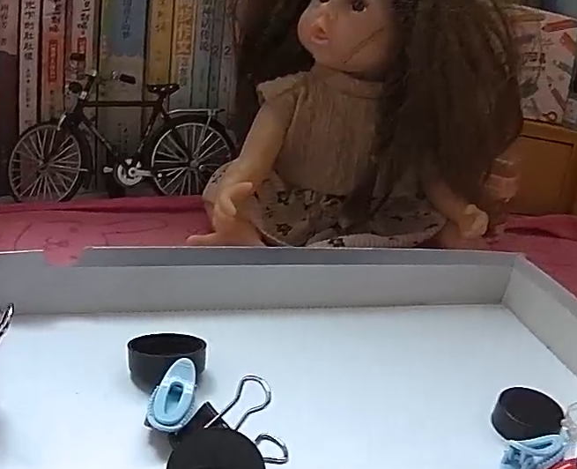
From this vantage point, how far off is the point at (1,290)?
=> 29.4 centimeters
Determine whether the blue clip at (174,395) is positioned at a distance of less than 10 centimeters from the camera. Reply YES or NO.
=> NO
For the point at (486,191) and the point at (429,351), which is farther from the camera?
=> the point at (486,191)
